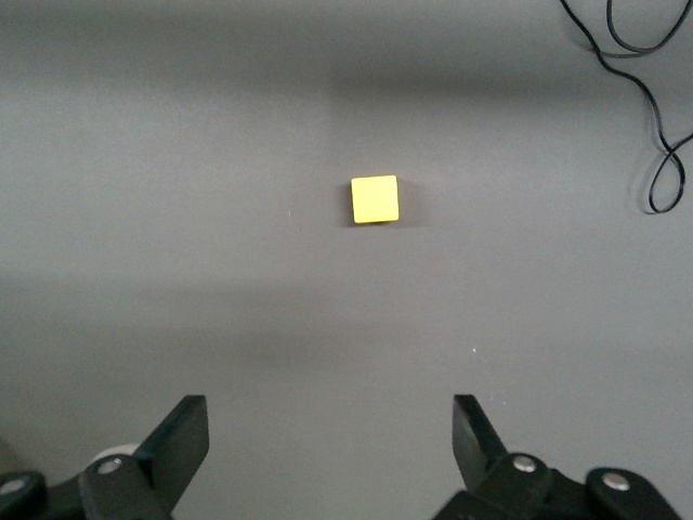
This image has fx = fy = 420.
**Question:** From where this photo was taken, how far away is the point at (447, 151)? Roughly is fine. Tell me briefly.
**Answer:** 50 cm or so.

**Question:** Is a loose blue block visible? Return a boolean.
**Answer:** false

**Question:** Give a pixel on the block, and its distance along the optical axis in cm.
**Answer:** (376, 199), 47 cm

